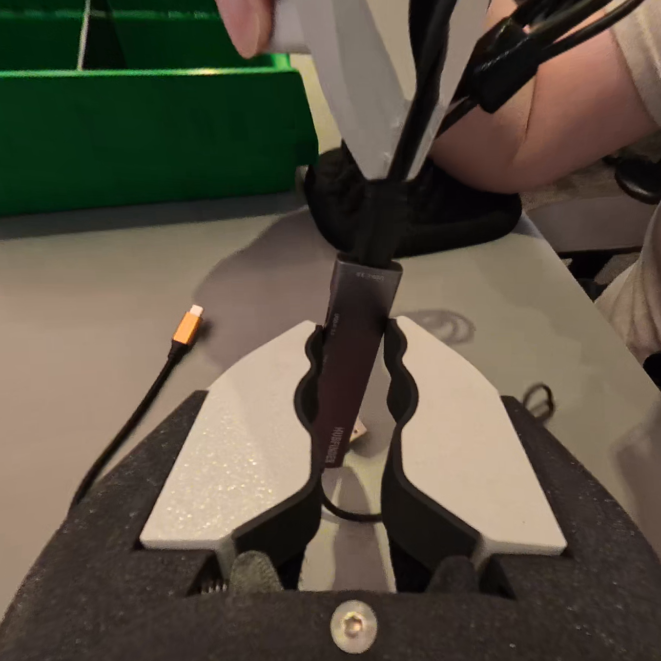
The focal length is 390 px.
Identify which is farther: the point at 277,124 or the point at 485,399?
the point at 277,124

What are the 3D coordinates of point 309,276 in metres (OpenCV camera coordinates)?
(-0.013, -0.041, 0.304)

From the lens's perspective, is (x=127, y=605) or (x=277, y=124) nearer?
(x=127, y=605)

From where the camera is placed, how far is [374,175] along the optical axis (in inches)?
4.21

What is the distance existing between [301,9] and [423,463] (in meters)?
0.099

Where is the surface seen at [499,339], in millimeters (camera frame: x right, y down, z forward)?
(127, 7, 280)

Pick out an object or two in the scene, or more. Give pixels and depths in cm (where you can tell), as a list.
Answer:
- dark grey hub [355, 363]: 14.5 cm
- orange-tipped USB-C cable [187, 331]
- grey table [17, 363]: 25.6 cm
- green bin [93, 125]: 26.8 cm

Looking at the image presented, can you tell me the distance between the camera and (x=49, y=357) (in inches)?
10.23

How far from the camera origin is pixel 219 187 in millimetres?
332

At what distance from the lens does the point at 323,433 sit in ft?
0.558

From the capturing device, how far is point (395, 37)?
3.51 inches

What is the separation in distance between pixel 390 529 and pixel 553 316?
27.8 cm

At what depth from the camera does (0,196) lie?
30.4cm

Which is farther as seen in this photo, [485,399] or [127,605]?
[485,399]

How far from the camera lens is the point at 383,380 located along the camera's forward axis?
0.259 meters

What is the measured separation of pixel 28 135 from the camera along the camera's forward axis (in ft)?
0.877

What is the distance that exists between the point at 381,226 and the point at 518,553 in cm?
8.9

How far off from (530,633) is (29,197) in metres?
0.380
